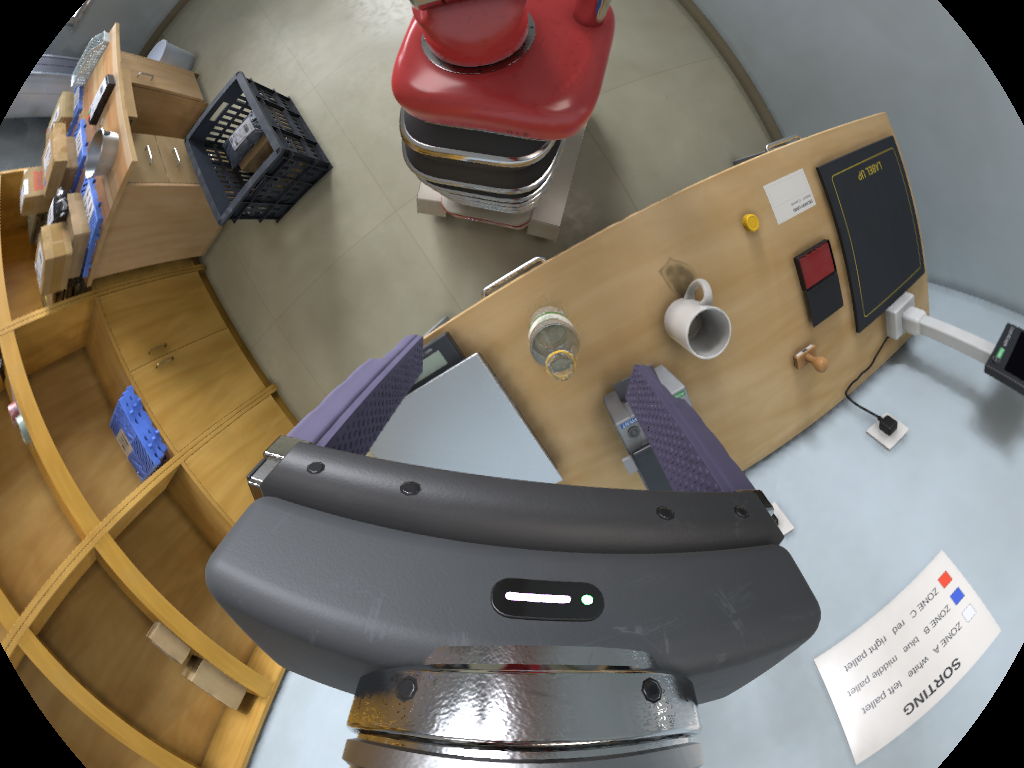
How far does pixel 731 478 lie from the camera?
102mm

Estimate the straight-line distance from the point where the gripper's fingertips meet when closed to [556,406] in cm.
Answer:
40.0

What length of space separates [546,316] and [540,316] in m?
0.018

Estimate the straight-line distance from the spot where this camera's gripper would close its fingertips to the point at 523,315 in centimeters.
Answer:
34.8

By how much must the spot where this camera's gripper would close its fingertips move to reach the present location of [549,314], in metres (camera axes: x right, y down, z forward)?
(0.041, -0.083, 0.247)

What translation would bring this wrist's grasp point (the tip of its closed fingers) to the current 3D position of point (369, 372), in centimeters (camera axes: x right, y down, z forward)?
(-7.3, 0.5, -6.4)

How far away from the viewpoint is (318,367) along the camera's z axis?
4.773ft

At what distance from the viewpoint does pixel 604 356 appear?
1.842 feet

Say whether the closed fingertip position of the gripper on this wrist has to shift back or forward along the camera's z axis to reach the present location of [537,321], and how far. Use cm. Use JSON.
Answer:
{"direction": "forward", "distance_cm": 24.1}

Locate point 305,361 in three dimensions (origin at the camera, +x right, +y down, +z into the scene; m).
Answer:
(-0.985, -0.107, 1.445)

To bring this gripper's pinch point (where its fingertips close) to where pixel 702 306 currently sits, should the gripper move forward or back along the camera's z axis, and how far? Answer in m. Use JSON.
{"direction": "forward", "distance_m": 0.229}

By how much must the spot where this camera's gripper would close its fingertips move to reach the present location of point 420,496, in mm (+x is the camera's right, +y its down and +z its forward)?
(-29, 34, -139)

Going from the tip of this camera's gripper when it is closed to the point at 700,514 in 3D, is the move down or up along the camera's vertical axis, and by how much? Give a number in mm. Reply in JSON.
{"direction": "down", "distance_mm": 42}

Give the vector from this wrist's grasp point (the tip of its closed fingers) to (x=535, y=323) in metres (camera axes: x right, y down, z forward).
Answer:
(0.021, -0.069, 0.241)

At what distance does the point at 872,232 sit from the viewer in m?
0.403

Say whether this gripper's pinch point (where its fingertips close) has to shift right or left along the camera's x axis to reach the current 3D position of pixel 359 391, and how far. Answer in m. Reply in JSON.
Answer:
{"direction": "left", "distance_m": 0.070}

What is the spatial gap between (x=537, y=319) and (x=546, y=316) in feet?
0.054

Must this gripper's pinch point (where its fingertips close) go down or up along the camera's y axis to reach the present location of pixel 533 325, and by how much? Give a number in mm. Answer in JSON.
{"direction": "up", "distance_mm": 67}

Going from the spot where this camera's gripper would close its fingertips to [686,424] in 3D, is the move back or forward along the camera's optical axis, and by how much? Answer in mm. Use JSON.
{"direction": "back", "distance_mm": 71}

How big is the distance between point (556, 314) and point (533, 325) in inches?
1.38
